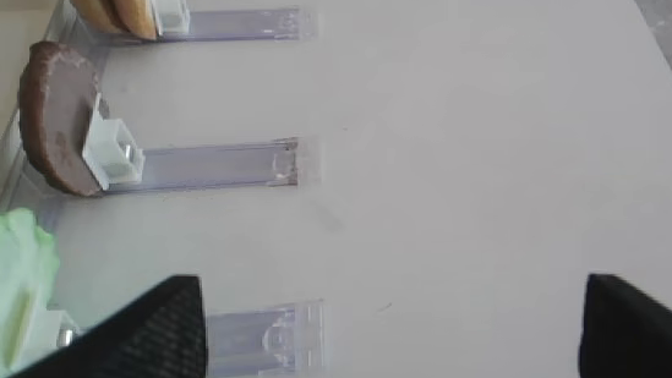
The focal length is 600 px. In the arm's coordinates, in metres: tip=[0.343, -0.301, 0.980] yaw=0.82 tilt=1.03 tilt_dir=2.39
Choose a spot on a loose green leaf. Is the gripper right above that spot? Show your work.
Loose green leaf: at (25, 270)
Where the gripper would land: below the picture
Gap right in the picture ~ -0.170 m
Gap up in the picture ~ 0.086 m
Picture right, in the arm's axes = (cos(yaw), sin(yaw)) = (cos(0.82), sin(0.82)) = (0.682, 0.731)
Picture up, in the arm's axes = (-sin(yaw), cos(yaw)) = (-0.731, 0.682)
Move = gap right * picture right + gap up * picture up = -0.170 * (0.682, 0.731) + 0.086 * (-0.731, 0.682) = (-0.179, -0.066) m
Target = tip + move = (0.343, -0.301) + (-0.179, -0.066) = (0.164, -0.367) m
Distance to move = sqrt((-0.179)**2 + (-0.066)**2) = 0.191 m
Lined up (within 0.02 m)? 0.191 >= 0.02, so no
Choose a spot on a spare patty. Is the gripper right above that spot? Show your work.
Spare patty: at (55, 118)
Where the gripper would land: below the picture
Gap right in the picture ~ -0.182 m
Gap up in the picture ~ 0.175 m
Picture right, in the arm's axes = (cos(yaw), sin(yaw)) = (cos(0.82), sin(0.82)) = (0.682, 0.731)
Picture up, in the arm's axes = (-sin(yaw), cos(yaw)) = (-0.731, 0.682)
Move = gap right * picture right + gap up * picture up = -0.182 * (0.682, 0.731) + 0.175 * (-0.731, 0.682) = (-0.252, -0.014) m
Target = tip + move = (0.343, -0.301) + (-0.252, -0.014) = (0.091, -0.315) m
Distance to move = sqrt((-0.252)**2 + (-0.014)**2) = 0.252 m
Lined up (within 0.02 m)? 0.252 >= 0.02, so no
